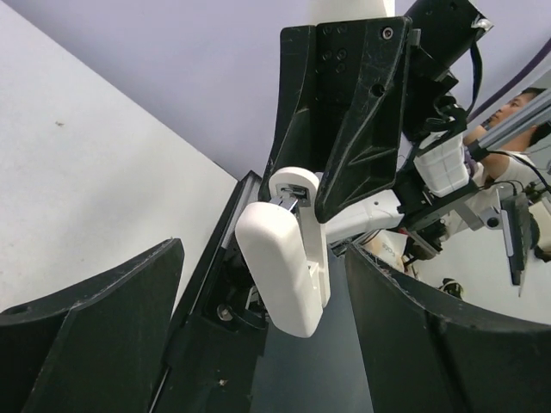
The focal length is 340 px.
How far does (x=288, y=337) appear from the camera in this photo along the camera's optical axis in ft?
2.025

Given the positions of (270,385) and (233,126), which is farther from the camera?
(233,126)

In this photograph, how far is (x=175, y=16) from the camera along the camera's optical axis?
0.634 m

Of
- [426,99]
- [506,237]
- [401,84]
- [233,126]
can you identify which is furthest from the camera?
[233,126]

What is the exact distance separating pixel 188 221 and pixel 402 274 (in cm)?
55.2

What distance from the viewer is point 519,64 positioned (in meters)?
0.603

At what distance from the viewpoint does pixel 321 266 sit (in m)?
0.206

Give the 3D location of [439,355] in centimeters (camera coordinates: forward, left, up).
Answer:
(6.2, -3.1, -2.7)

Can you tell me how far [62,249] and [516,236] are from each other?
719 millimetres

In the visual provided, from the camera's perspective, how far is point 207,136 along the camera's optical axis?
30.65 inches

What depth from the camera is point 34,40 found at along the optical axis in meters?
0.625

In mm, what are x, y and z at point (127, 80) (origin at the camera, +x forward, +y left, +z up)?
(722, 314, 279)

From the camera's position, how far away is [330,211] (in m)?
0.180

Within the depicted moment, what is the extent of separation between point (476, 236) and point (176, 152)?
8.598 ft

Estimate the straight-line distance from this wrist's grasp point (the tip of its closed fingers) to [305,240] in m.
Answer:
0.054

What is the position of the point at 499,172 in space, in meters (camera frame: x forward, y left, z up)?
(0.653, -0.441, 0.074)

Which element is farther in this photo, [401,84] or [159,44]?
[159,44]

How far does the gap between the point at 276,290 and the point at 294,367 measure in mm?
467

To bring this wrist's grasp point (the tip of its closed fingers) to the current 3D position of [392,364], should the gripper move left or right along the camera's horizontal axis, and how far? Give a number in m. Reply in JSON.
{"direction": "right", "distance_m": 0.036}

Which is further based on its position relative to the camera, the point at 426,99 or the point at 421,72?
the point at 426,99

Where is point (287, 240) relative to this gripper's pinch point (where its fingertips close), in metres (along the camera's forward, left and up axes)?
(0.004, -0.011, 0.004)

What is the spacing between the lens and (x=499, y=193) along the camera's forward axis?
62.4cm

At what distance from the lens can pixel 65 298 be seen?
82 mm

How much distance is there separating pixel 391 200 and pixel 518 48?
37.0 cm

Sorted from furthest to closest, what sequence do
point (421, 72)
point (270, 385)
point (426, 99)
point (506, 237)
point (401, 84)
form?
1. point (506, 237)
2. point (270, 385)
3. point (426, 99)
4. point (421, 72)
5. point (401, 84)

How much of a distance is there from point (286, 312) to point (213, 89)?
61.6 cm

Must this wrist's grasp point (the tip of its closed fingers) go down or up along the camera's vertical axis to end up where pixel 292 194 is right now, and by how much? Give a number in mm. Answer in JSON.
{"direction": "up", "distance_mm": 25}
